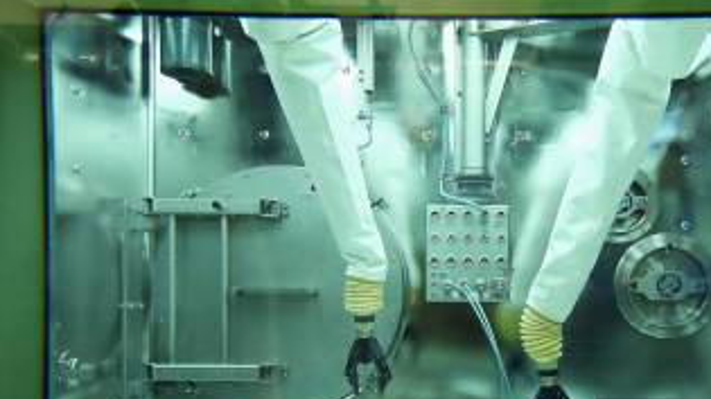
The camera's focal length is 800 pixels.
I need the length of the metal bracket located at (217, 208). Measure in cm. My estimate is 51.4 cm.
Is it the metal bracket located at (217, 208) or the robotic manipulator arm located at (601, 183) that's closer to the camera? The robotic manipulator arm, it seems.
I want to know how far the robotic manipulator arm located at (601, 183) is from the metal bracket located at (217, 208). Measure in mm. Estimated: 1522 mm.
